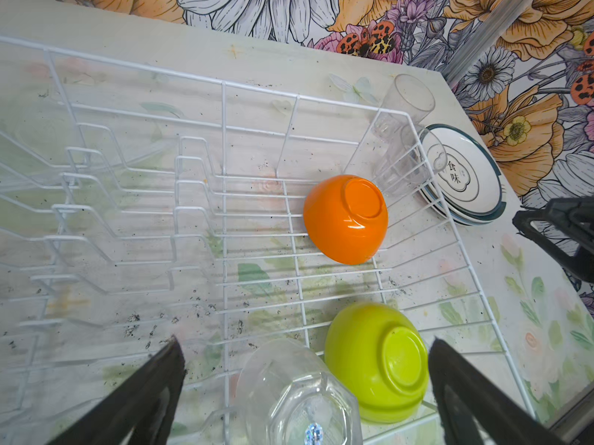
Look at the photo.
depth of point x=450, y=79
Roughly 713 millimetres.
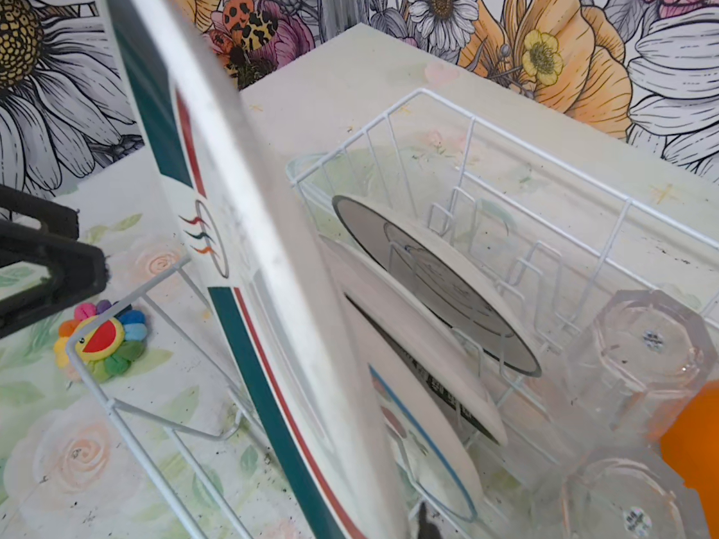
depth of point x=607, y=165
Roughly 479 millimetres.
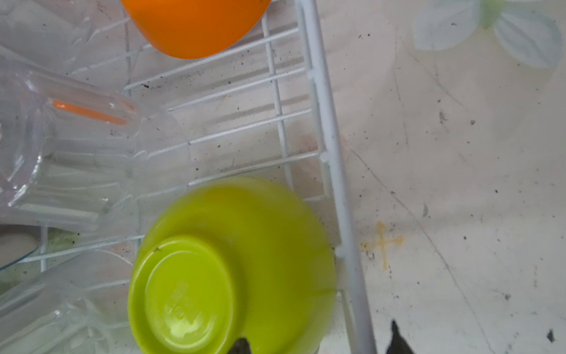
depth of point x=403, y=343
Roughly 86 millimetres.
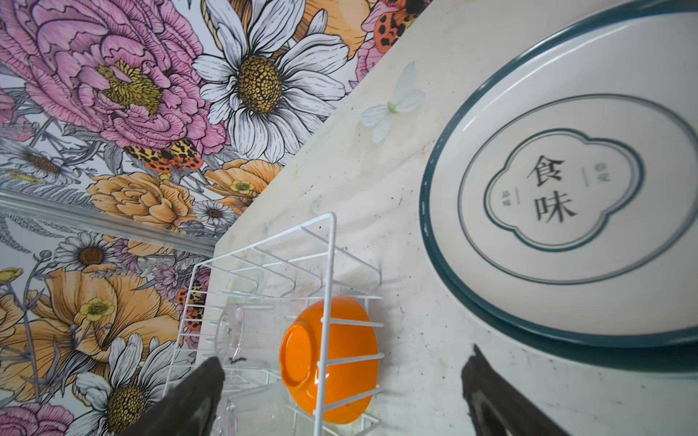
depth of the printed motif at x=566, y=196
Roughly 153 millimetres.
